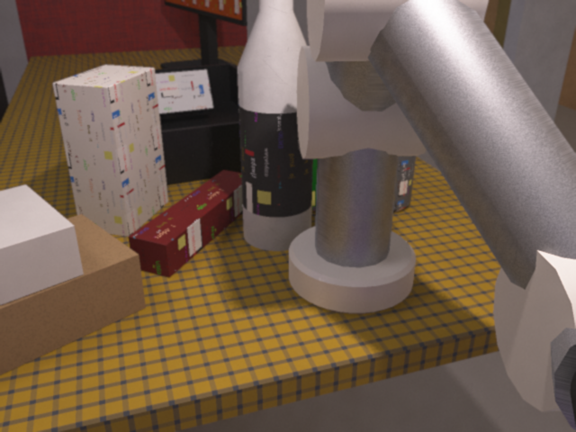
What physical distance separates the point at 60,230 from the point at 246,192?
209mm

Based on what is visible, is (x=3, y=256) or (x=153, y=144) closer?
(x=3, y=256)

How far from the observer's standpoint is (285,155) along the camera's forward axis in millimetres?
539

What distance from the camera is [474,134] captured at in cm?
31.1

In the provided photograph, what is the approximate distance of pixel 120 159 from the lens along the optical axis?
575mm

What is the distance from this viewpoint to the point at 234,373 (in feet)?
1.377

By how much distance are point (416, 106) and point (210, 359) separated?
0.815ft

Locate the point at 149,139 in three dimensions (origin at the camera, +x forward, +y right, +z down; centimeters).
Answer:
(63.0, -15.9, -8.7)

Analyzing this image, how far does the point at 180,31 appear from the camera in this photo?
5.506ft

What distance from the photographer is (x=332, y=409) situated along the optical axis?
126.8 cm

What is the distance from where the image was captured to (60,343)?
0.444m

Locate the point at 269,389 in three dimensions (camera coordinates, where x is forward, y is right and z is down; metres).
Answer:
(0.416, -0.014, 0.132)

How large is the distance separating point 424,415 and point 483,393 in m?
0.171

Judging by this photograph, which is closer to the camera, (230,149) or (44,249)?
(44,249)

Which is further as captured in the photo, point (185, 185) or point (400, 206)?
point (185, 185)

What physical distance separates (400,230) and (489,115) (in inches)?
12.93

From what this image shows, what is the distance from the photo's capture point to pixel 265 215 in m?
0.569
